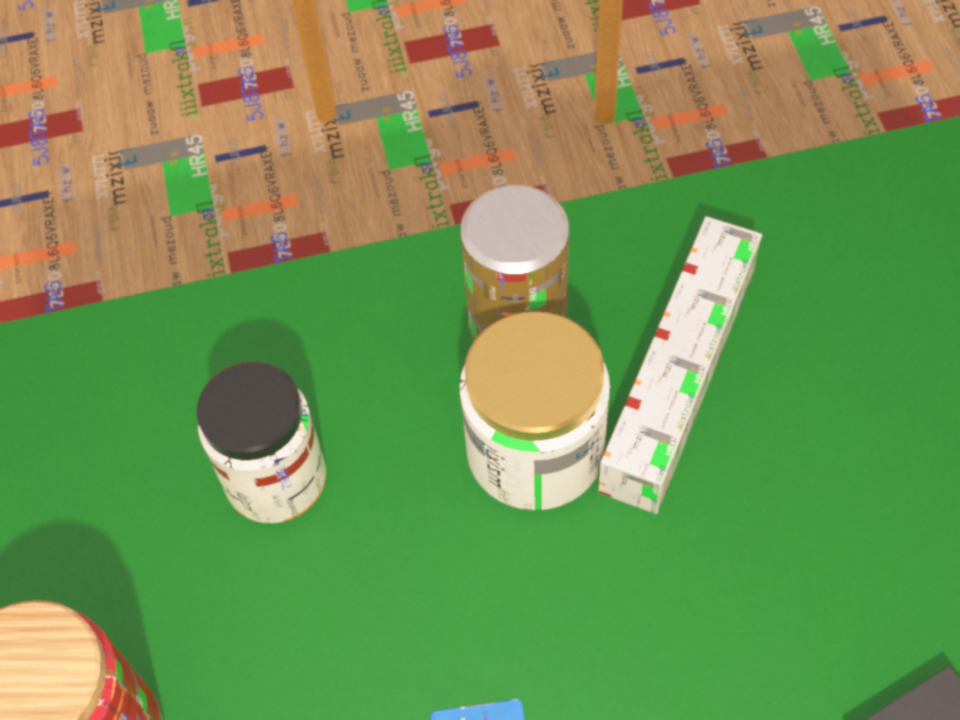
How far off is pixel (667, 467) from the box at (679, 366)?
(A) 11.9 centimeters (B) 7.2 centimeters
Answer: B
Estimate depth: the box at (679, 366).
(A) 88.2 centimeters (B) 40.5 centimeters (C) 130.2 centimeters (D) 59.8 centimeters
Answer: A
What is the distance between the camera and the can at (514, 255)?
(A) 83.7 centimeters (B) 306.6 centimeters (C) 129.1 centimeters (D) 198.9 centimeters
Answer: A
Compute the norm of the vector from the jar at (535, 409) to the can at (514, 255).
(A) 9.9 centimeters (B) 17.9 centimeters
Answer: A
Tell me if pixel (684, 166) is nearer to the camera than 120 centimeters.
(A) No (B) Yes
Answer: A
